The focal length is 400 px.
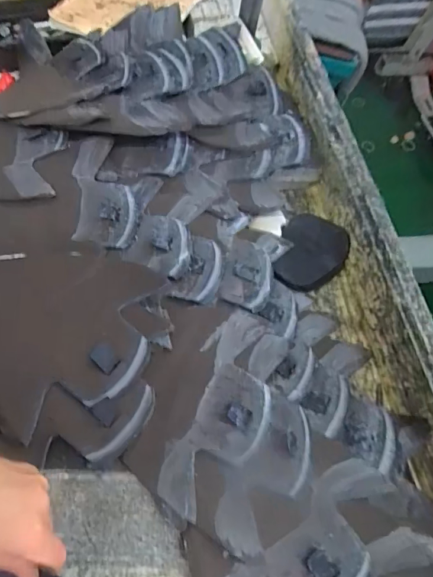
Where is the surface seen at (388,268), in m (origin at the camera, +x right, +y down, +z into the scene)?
(0.178, -0.020, 0.484)

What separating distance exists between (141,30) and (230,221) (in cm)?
33.2

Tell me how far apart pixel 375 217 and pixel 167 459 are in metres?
0.35

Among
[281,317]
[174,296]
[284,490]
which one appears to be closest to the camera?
[284,490]

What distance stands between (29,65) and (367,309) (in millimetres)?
605

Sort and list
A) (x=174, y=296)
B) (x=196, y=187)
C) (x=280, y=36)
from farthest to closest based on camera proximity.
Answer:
(x=280, y=36)
(x=196, y=187)
(x=174, y=296)

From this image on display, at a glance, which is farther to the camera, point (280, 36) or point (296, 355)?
point (280, 36)

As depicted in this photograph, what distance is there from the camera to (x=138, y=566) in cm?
32.6

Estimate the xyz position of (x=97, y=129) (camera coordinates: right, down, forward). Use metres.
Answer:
(-0.153, -0.198, 0.491)

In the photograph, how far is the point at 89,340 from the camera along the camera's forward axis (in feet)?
1.26

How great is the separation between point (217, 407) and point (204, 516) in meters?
0.10

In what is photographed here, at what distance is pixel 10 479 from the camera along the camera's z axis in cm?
26.6

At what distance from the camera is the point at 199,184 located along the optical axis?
0.54 m

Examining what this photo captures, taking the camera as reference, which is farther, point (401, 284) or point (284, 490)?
point (401, 284)

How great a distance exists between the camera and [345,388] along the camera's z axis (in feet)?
1.57

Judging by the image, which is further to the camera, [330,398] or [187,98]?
[187,98]

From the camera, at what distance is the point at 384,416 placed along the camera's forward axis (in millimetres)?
452

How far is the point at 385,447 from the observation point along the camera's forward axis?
0.43 metres

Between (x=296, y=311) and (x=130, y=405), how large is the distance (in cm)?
23.5

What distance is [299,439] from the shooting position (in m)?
0.41

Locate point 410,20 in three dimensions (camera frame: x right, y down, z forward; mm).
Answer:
(884, -1274, 2177)

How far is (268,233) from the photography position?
0.54 meters

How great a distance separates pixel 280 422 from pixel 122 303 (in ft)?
0.64
